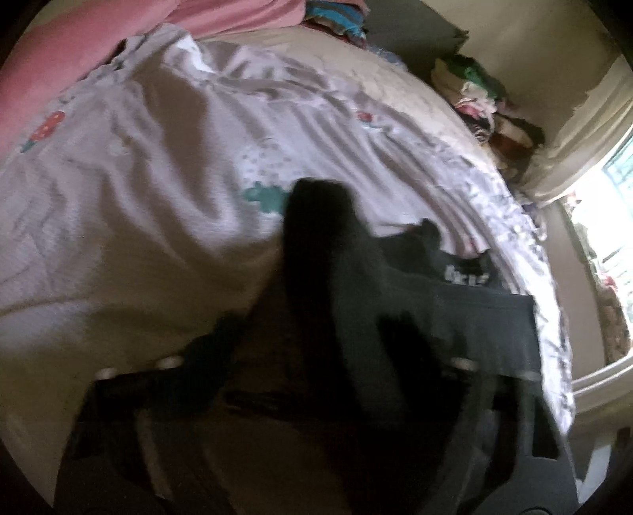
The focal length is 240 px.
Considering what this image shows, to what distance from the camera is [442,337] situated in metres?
0.157

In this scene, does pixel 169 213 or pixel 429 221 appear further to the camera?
pixel 429 221

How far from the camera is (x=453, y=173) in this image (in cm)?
40.1

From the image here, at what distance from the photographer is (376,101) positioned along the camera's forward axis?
384 mm

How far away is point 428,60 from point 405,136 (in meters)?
1.599

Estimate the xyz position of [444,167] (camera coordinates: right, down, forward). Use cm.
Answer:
(23.8, -15.7, 38.8)

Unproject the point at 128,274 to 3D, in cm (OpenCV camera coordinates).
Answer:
(-10.1, 1.2, 10.3)

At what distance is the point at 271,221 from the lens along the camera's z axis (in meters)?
0.157

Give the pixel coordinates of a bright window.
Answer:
(609, 222)

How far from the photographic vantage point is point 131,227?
0.377 feet

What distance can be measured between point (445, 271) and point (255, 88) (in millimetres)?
284

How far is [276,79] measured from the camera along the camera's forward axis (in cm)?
30.0

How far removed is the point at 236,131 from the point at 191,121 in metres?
0.043

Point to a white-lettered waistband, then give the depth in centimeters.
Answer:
[443, 293], 18.5 centimeters

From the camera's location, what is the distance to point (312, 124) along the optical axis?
0.236 metres

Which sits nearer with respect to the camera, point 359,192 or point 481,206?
point 359,192

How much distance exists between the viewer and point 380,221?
212mm

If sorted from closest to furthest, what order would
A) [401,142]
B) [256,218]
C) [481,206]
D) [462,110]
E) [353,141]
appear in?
1. [256,218]
2. [353,141]
3. [401,142]
4. [481,206]
5. [462,110]

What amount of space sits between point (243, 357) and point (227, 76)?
0.337m

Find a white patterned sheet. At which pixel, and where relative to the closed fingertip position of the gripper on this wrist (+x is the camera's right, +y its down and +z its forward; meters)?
(158,166), offset (-0.115, -0.097, 0.014)
